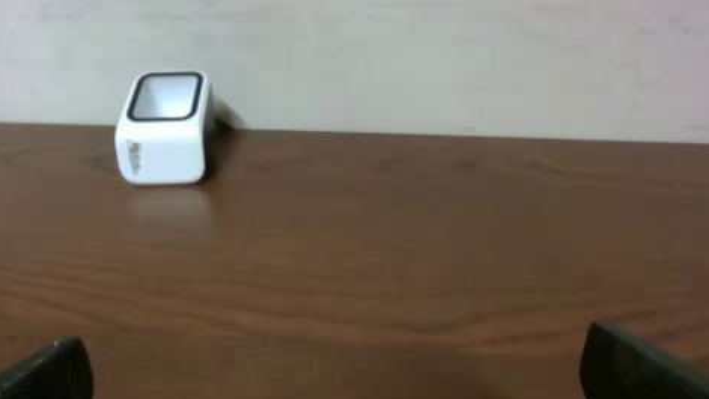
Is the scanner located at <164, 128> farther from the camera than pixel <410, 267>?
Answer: Yes
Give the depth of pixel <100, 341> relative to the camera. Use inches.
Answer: The depth is 12.4 in.
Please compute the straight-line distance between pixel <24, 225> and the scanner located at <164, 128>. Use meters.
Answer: About 0.153 m apart.
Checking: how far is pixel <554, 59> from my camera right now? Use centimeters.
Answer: Around 55.4 cm.
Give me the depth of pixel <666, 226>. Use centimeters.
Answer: The camera is 44.9 cm from pixel <666, 226>.
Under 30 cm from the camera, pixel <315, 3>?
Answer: No
